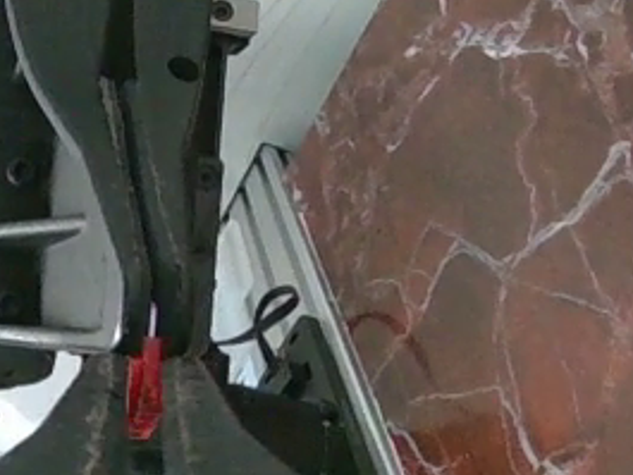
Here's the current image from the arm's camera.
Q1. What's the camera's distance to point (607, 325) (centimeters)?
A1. 39.0cm

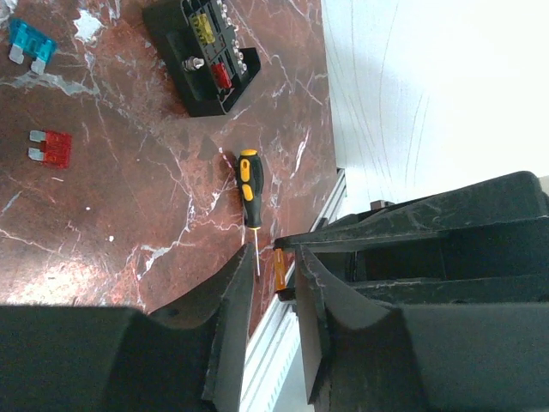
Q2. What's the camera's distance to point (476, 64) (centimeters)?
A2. 61.2cm

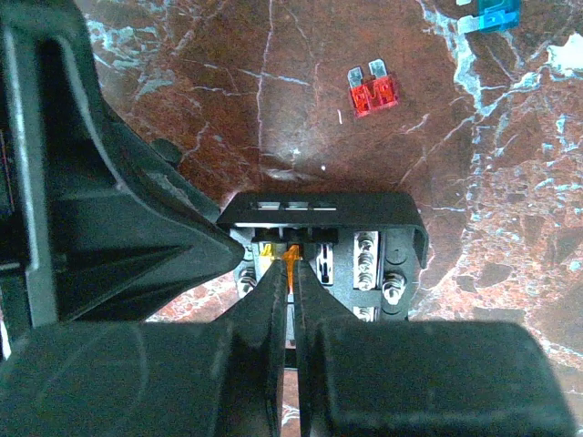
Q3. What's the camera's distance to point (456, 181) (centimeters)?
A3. 15.6cm

